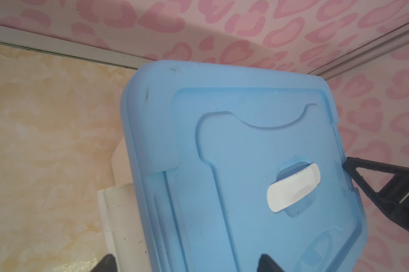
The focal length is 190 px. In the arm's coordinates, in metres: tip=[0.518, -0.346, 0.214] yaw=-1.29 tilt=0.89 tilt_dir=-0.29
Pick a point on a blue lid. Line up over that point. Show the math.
Blue lid: at (239, 151)
Going straight down, the gripper lands at: (160, 257)
Offset right in the picture ~ 0.071 m
Offset up in the picture ~ 0.070 m
Picture right, in the arm's axes = (cos(yaw), sin(yaw)) = (cos(-1.29), sin(-1.29)) = (0.277, -0.961)
Picture up, in the arm's axes = (-sin(yaw), cos(yaw)) = (0.961, 0.277)
Move = offset right * picture right + offset up * picture up = 0.071 * (0.277, -0.961) + 0.070 * (0.961, 0.277) = (0.087, -0.049) m
New position = tip + move = (0.518, -0.346) + (0.087, -0.049) = (0.605, -0.395) m
Distance to move = sqrt(0.087**2 + (-0.049)**2) = 0.100 m
Lined up already (within 0.02 m)? 0.100 >= 0.02, so no
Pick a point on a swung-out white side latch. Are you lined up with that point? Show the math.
Swung-out white side latch: at (123, 210)
Going straight down, the gripper lands at: (160, 257)
Offset right in the picture ~ -0.013 m
Offset up in the picture ~ 0.024 m
Picture right, in the arm's axes = (cos(yaw), sin(yaw)) = (cos(-1.29), sin(-1.29)) = (0.277, -0.961)
Picture up, in the arm's axes = (-sin(yaw), cos(yaw)) = (0.961, 0.277)
Move = offset right * picture right + offset up * picture up = -0.013 * (0.277, -0.961) + 0.024 * (0.961, 0.277) = (0.019, 0.019) m
New position = tip + move = (0.518, -0.346) + (0.019, 0.019) = (0.537, -0.327) m
Distance to move = sqrt(0.019**2 + 0.019**2) = 0.027 m
Lined up (within 0.02 m)? 0.027 >= 0.02, so no
